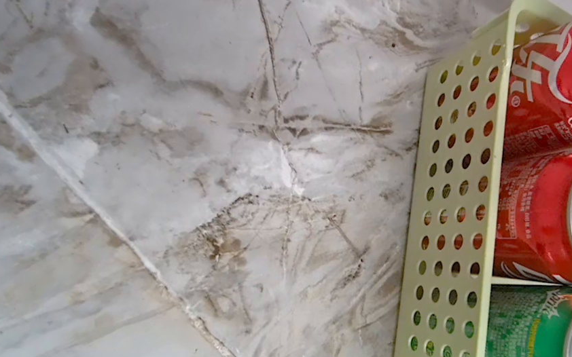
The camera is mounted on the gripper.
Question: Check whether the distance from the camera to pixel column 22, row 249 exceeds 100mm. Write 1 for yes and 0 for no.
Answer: 1

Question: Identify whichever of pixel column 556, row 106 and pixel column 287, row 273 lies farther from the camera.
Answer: pixel column 287, row 273

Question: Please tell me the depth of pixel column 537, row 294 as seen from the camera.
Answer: 218mm

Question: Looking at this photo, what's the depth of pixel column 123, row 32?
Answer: 251mm

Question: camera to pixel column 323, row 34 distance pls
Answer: 295mm

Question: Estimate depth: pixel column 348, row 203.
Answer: 289mm

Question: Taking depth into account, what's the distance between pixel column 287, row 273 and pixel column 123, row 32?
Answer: 148mm

